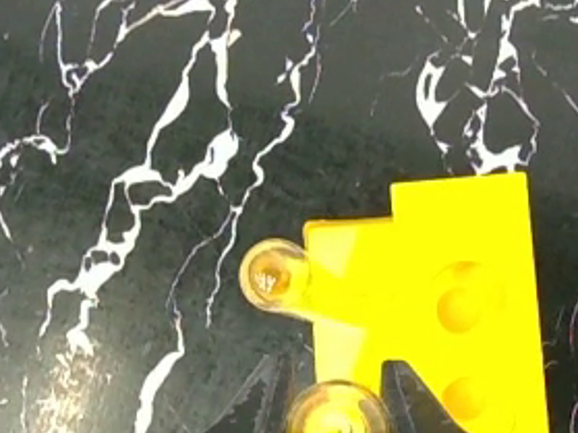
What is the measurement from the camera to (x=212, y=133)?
1.116ft

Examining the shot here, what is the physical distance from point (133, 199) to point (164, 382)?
0.249ft

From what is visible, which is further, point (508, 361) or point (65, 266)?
point (65, 266)

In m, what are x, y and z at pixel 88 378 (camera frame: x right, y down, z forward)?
(-0.082, 0.066, 0.334)

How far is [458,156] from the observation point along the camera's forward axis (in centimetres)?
32.1

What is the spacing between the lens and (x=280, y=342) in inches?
12.65

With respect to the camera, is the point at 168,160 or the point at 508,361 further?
the point at 168,160

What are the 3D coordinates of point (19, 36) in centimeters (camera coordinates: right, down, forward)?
(-11.5, -7.7, 36.2)

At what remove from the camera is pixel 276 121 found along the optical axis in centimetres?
33.6

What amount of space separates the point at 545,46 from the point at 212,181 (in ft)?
0.474

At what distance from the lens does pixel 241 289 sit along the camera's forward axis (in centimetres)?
32.7

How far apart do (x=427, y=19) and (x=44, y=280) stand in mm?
191

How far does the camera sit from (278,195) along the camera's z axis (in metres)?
0.331

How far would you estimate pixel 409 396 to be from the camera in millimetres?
115

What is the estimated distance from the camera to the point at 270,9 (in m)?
0.344

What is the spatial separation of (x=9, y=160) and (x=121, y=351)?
9.5cm

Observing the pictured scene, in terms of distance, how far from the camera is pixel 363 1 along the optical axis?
0.337 m

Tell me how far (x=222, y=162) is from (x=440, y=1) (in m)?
0.110

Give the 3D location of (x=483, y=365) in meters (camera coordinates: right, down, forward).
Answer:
(0.054, 0.042, 0.222)

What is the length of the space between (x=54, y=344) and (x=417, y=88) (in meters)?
0.181

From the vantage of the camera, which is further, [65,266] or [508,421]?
[65,266]
